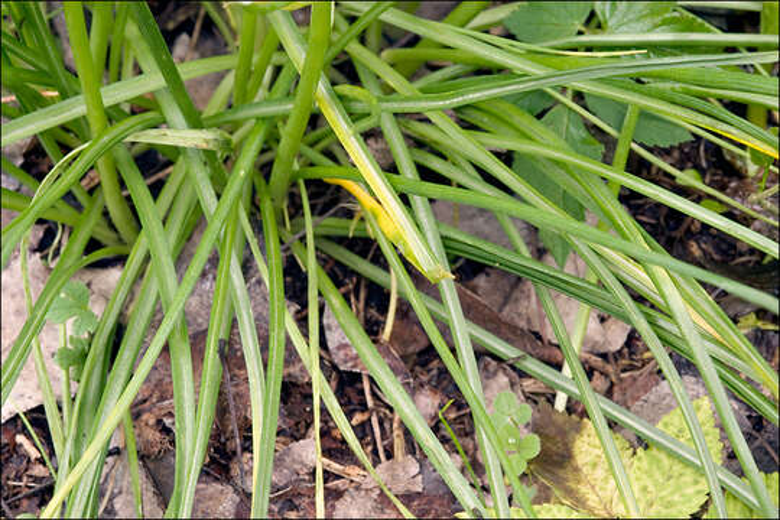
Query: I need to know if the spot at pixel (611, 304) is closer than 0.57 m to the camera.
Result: yes
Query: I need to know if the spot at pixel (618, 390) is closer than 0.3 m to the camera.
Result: no
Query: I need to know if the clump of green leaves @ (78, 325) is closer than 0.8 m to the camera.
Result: yes
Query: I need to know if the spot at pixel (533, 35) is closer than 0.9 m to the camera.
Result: yes
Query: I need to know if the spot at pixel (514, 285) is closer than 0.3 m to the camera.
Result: no
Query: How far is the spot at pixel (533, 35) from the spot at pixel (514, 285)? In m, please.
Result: About 0.127 m apart.
